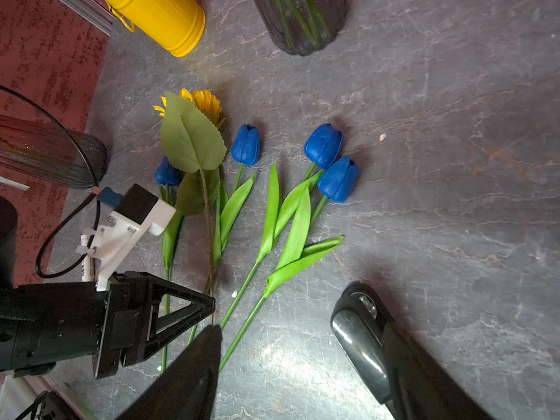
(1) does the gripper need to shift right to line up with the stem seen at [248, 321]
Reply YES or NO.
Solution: NO.
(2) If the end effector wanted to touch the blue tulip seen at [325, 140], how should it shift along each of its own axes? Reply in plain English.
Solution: You'd move 25 mm to the right, 36 mm up and 178 mm forward.
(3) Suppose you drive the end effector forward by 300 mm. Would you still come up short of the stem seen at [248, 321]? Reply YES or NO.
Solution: NO.
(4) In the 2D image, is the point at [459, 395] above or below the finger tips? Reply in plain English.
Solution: In the 2D image, the point at [459, 395] is below the finger tips.
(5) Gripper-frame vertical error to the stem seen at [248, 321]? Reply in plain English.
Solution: For the arm to point straight at the stem seen at [248, 321], its up/down shift in gripper coordinates is 144 mm down.
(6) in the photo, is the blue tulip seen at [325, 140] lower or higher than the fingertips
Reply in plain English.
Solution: The blue tulip seen at [325, 140] is higher in the photo.
